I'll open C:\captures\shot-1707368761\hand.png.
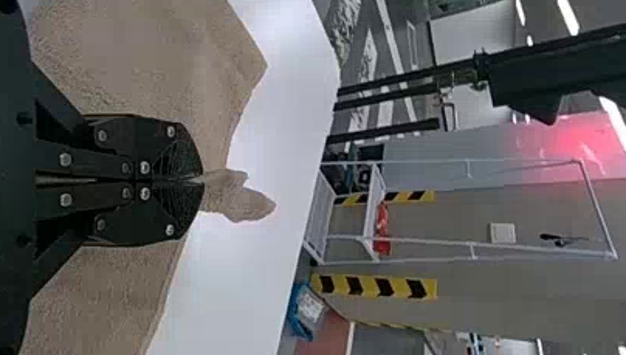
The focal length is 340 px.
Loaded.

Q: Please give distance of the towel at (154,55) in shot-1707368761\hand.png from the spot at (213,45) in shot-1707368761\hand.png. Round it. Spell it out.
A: Nine centimetres
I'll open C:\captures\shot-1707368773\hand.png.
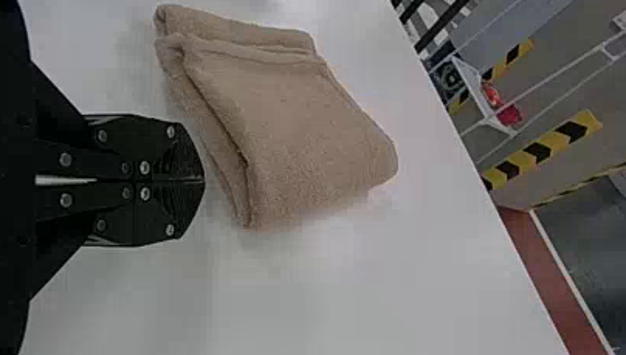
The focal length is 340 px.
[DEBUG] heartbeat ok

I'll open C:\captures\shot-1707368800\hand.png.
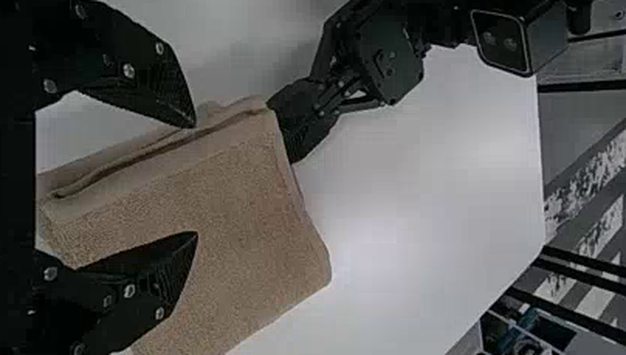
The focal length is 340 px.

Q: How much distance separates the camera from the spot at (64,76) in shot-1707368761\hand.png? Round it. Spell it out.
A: Twenty-four centimetres
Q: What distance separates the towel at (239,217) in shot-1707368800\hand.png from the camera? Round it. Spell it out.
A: Twenty-eight centimetres
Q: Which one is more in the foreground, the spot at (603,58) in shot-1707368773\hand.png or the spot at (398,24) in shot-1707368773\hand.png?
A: The spot at (398,24) in shot-1707368773\hand.png
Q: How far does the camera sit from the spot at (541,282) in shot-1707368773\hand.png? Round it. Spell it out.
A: Two hundred eighteen centimetres
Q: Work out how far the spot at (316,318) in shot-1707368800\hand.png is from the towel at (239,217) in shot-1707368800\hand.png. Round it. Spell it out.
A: Eighteen centimetres
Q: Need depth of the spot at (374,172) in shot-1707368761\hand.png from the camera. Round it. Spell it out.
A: Two hundred ten centimetres
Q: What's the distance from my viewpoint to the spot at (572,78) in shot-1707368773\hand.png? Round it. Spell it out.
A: One hundred seventy-nine centimetres
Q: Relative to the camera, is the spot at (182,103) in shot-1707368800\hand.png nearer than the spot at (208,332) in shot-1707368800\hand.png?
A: Yes
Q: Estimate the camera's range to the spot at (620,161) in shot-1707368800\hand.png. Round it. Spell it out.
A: Three hundred eighteen centimetres
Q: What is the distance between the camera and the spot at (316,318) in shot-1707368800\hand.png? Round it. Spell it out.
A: Thirty-nine centimetres
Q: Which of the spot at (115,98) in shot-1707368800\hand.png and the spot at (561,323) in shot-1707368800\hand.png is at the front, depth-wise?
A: The spot at (115,98) in shot-1707368800\hand.png
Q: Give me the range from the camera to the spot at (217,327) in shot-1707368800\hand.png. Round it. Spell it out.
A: Twenty-seven centimetres
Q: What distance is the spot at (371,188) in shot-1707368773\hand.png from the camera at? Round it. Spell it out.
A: Thirty-five centimetres
